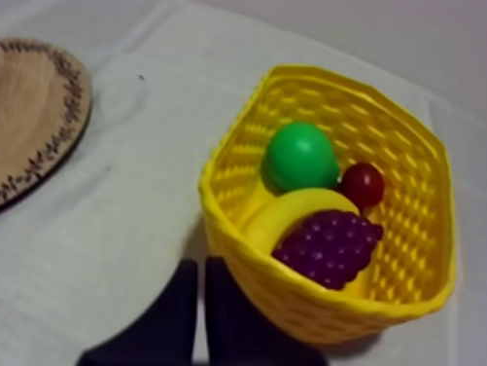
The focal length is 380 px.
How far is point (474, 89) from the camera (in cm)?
55.6
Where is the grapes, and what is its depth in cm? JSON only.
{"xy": [329, 246], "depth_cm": 27.8}
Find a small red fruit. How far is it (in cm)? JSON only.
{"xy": [362, 184], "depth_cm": 34.2}
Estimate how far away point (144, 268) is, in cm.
29.3
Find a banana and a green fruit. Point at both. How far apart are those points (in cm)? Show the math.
Banana: at (288, 211), depth: about 31.5 cm
Green fruit: at (300, 156), depth: about 33.0 cm
Offset in the image plane: about 5.0 cm
Depth offset = 33.0 - 31.5 = 1.5 cm
Straight-line distance = sqrt(offset in the image plane^2 + depth offset^2) = sqrt(5.0^2 + 1.5^2) = 5.2 cm
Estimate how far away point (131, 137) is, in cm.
38.0
